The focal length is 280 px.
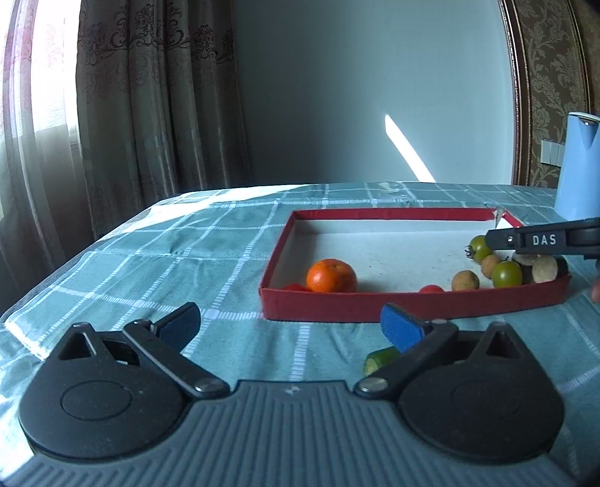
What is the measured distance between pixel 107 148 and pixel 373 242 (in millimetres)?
848

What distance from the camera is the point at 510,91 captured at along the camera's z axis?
0.702 m

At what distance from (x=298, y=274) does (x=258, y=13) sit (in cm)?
134.2

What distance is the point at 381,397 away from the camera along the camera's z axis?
2.22 inches

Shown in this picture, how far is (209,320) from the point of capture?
23.8cm

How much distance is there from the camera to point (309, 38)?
100.4 centimetres

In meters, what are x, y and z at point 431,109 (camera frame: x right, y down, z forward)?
(0.557, -0.509, 0.932)

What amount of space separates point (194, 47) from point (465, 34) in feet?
3.737

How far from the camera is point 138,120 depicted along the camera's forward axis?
750 millimetres

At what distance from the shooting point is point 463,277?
218 millimetres

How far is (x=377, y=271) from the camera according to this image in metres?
0.286

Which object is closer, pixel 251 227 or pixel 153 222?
pixel 251 227

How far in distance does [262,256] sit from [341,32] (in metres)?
1.108

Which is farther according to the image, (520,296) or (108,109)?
(108,109)

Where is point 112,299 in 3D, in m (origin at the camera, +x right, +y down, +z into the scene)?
(-0.205, 0.072, 0.266)

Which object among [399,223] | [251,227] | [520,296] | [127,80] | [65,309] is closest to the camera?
[520,296]

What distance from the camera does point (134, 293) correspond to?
278 mm

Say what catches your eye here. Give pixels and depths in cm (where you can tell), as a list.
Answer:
- red tomato (296,287): 23.3 cm
- red-rimmed shallow tray (319,311): 21.9 cm
- pale blue jug (577,169)
